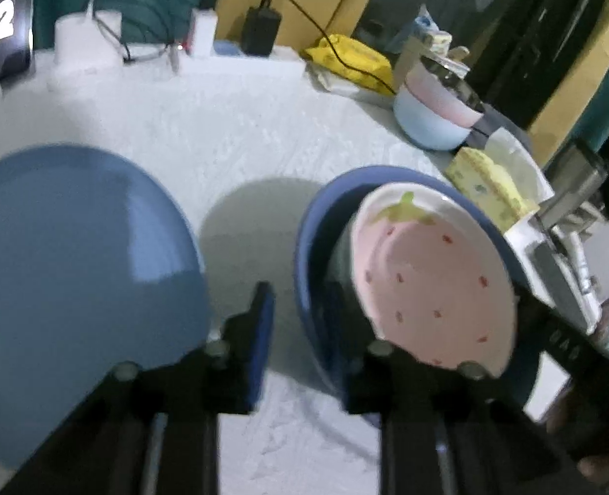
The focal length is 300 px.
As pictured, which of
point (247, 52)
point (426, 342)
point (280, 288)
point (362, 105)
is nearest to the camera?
point (426, 342)

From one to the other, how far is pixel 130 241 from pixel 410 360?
169 millimetres

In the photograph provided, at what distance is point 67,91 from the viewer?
22.6 cm

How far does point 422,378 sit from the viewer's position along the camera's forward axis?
0.228ft

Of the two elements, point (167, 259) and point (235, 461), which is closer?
point (235, 461)

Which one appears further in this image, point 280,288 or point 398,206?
point 280,288

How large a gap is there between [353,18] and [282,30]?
0.12 m

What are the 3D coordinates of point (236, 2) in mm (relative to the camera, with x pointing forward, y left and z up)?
(305, 93, 334)

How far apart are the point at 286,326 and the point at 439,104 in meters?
0.30

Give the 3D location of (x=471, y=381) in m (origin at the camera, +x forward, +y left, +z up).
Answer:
(0.068, -0.046, -0.038)

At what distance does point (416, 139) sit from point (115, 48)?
1.366 ft

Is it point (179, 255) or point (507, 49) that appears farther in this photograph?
point (507, 49)

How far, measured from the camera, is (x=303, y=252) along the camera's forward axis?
0.13 metres

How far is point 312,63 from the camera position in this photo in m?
0.40

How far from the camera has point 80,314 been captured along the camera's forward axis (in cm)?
13.7

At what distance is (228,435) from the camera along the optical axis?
139 millimetres

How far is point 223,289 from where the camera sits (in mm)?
188

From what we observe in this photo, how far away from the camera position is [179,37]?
1.079ft

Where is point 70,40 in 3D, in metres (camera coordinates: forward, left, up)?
(0.206, 0.275, 0.233)

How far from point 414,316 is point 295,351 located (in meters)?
0.08

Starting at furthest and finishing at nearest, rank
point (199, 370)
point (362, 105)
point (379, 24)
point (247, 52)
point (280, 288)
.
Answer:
point (379, 24)
point (362, 105)
point (247, 52)
point (280, 288)
point (199, 370)

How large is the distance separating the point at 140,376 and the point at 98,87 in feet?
1.10

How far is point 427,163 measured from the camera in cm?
36.7
